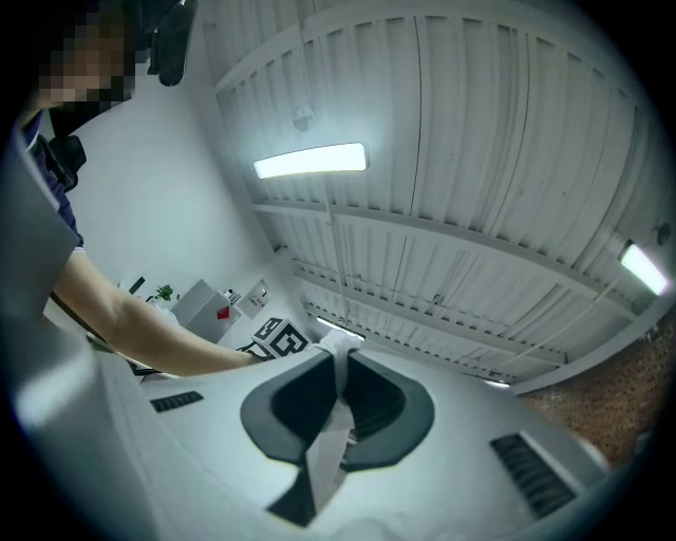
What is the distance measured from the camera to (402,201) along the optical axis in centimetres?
133.4

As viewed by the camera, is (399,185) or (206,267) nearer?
(399,185)

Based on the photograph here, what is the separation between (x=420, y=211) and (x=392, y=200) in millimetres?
283

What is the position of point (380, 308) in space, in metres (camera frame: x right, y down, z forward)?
(0.647, 0.627, 2.425)

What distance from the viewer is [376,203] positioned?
148.0 centimetres

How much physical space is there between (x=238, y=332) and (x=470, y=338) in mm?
3588

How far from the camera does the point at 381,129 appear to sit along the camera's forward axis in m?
0.986

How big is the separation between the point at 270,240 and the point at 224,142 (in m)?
1.680

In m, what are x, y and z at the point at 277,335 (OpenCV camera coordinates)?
(-0.103, 0.111, 0.242)

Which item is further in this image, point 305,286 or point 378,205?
point 305,286

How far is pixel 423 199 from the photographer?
1223mm

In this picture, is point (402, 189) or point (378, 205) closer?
point (402, 189)

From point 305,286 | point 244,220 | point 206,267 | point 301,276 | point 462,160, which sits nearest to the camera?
point 462,160

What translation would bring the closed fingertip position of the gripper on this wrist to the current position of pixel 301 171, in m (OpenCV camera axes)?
(-0.294, -0.816, 1.018)

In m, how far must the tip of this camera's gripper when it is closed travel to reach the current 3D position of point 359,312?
3.314

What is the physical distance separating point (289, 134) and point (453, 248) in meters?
2.024

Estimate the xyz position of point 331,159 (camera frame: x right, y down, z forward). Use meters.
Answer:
(-0.058, -0.738, 0.950)

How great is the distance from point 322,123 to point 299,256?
7.099ft

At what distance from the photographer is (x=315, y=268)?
2925 millimetres

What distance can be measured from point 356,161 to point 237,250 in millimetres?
2104

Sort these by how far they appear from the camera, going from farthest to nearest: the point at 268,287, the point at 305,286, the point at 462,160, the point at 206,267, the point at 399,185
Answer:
1. the point at 305,286
2. the point at 268,287
3. the point at 206,267
4. the point at 399,185
5. the point at 462,160

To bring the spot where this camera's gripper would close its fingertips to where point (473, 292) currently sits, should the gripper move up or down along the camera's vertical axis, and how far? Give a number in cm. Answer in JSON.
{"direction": "down", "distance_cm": 22.5}

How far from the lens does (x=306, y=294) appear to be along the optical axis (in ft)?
13.360

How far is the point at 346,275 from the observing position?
2.559 metres

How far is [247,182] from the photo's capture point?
1954mm

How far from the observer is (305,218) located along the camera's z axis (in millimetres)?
2135

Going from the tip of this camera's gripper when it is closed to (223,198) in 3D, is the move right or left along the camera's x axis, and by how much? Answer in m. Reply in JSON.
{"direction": "left", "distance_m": 1.531}
